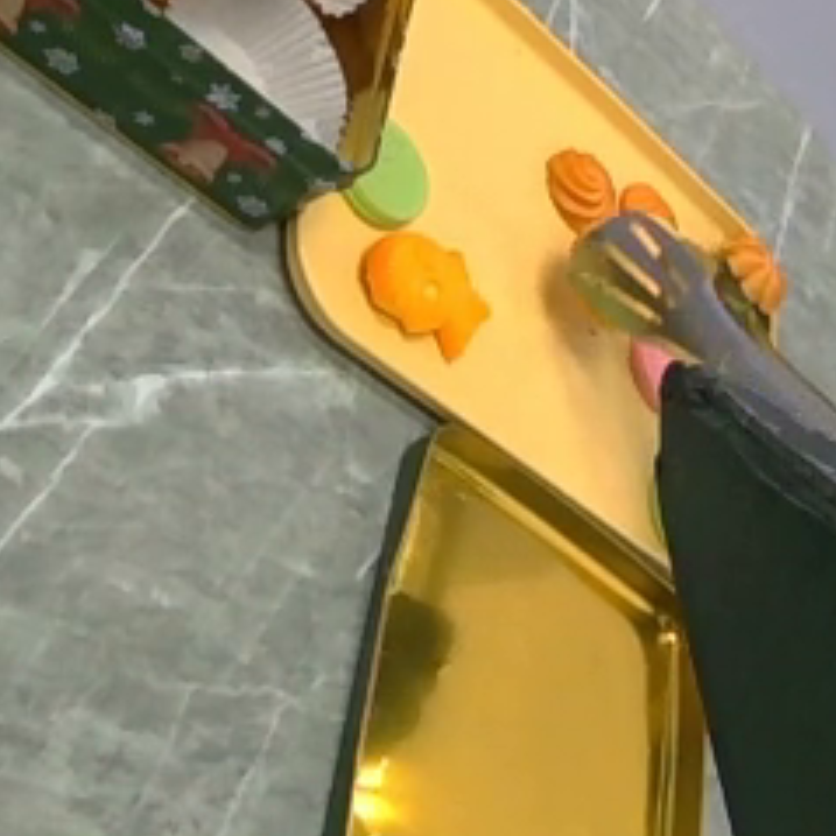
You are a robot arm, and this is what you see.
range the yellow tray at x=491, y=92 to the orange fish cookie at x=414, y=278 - 14cm
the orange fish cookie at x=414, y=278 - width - 3cm
